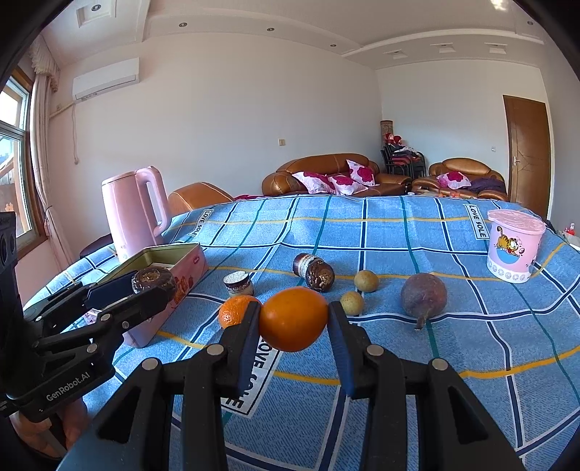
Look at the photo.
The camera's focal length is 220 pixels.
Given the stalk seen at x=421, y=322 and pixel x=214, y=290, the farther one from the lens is pixel x=214, y=290.
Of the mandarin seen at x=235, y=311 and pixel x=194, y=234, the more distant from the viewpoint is pixel x=194, y=234.
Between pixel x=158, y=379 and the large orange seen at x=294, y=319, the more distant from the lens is the large orange seen at x=294, y=319.
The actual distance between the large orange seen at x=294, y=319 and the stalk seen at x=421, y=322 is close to 138 mm.
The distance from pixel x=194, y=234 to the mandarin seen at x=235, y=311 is 362 mm.
